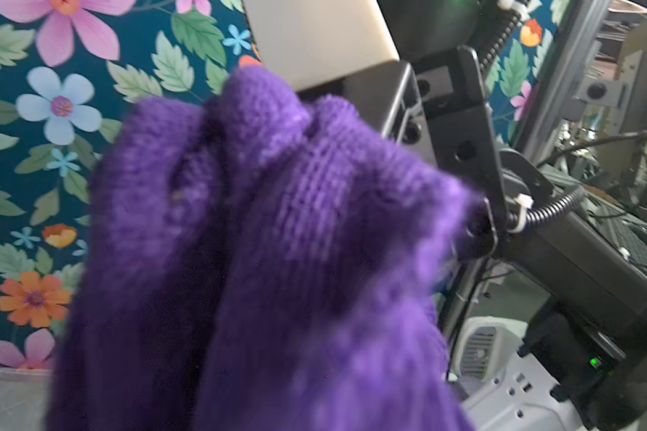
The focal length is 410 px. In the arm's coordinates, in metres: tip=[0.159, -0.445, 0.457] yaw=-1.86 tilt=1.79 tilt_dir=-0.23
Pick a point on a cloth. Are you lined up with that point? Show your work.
Cloth: at (255, 406)
Going straight down, the gripper lands: below the image
Gap right in the image: about -0.018 m
Gap up in the image: about -0.040 m (as if seen from straight overhead; perspective puts the point's pixel above the landing spot)
Image right, in the arm's axes = (cos(yaw), sin(yaw)) = (cos(-1.86), sin(-1.86)) = (-0.285, -0.958)
Image up, in the arm's axes = (-sin(yaw), cos(yaw)) = (0.958, -0.285)
Move = gap right * image right + gap up * image up = -0.018 * (-0.285, -0.958) + (-0.040) * (0.958, -0.285) = (-0.033, 0.029) m
Goal = tip + move = (0.159, -0.445) + (-0.033, 0.029) = (0.126, -0.416) m
Length of the move = sqrt((-0.033)^2 + 0.029^2) = 0.044 m
Lined up (within 0.02 m)? 0.044 >= 0.02, so no
